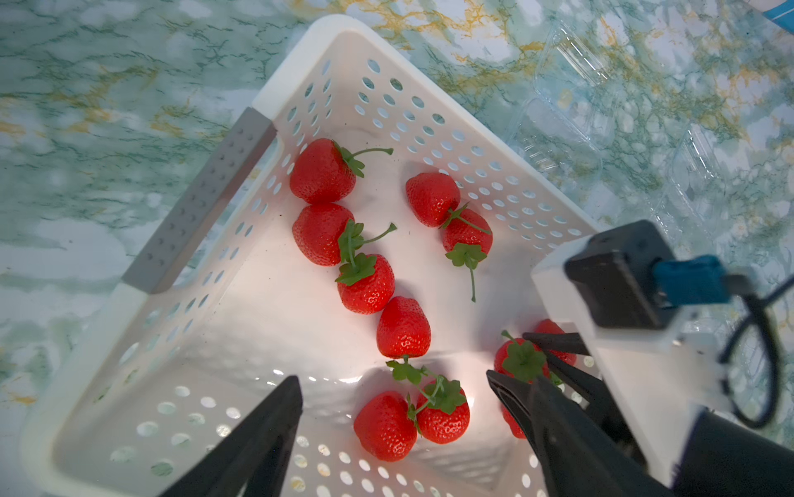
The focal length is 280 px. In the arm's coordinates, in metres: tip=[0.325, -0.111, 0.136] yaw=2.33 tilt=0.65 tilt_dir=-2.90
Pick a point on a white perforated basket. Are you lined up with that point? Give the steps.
White perforated basket: at (275, 90)
Spot straight below the gripper: (352, 318)
Gap right in the image ≈ -0.050 m
Gap up in the image ≈ 0.113 m
Image right, in the arm's axes = (cos(yaw), sin(yaw)) = (cos(2.33), sin(2.33)) = (-0.688, 0.725)
Image up, in the arm's axes = (-sin(yaw), cos(yaw)) = (-0.725, -0.688)
Move = gap right × image right + gap up × image up = -0.050 × (-0.688, 0.725) + 0.113 × (-0.725, -0.688) = (-0.048, -0.114) m
New position = tip + move = (0.325, -0.111) + (-0.048, -0.114) = (0.277, -0.225) m
Length of the move = √((-0.048)² + (-0.114)²) = 0.124 m
Lined up (within 0.02 m)? 0.124 ≥ 0.02, so no
